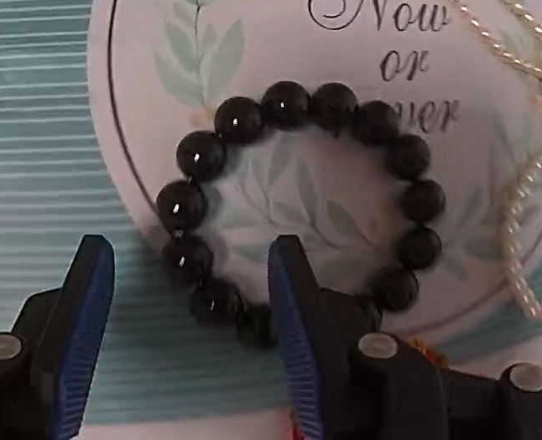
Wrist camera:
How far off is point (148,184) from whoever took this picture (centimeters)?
15.1 cm
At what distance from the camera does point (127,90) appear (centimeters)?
14.9 cm
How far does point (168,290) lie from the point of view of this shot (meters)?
0.153 m
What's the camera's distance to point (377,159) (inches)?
6.7 in
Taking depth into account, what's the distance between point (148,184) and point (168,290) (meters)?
0.033 m
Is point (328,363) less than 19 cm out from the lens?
Yes
